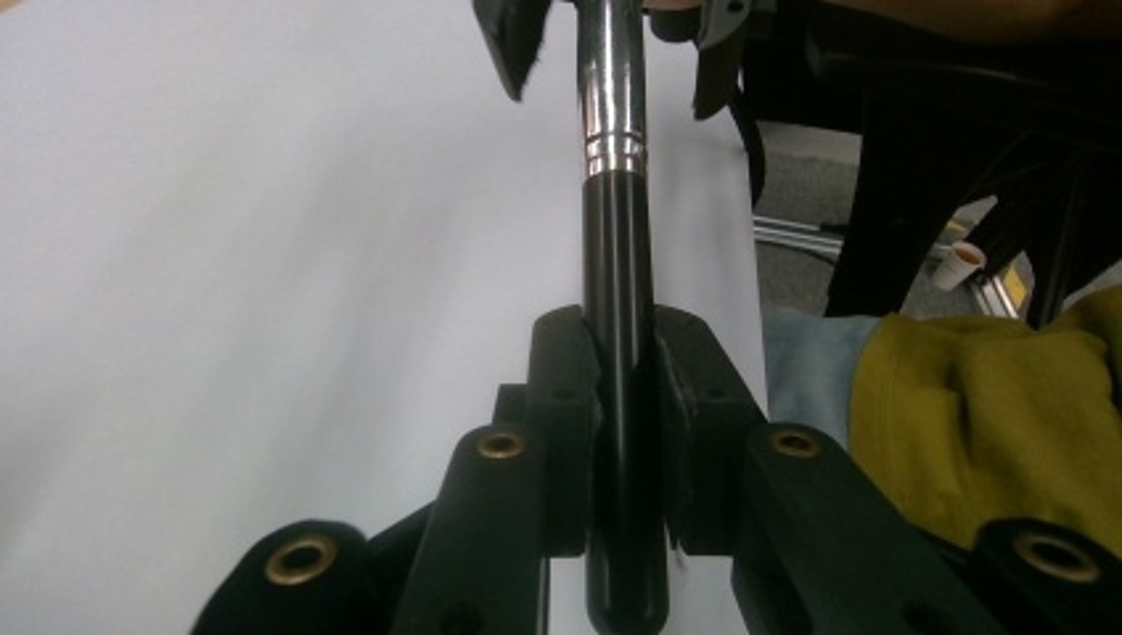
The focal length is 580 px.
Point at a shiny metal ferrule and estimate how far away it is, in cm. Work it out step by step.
Pixel: (609, 41)
Opposite edges: (580, 88), (644, 88)
Size in the image = 644 − 580 = 64 px
Physical size ≈ 1.4 cm
Depth = focal length × physical size / size in the image = 580 × 1.4 / 64 = 12.7 cm
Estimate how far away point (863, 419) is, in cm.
28.6
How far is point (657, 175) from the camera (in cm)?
34.0
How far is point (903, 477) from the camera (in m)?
0.255
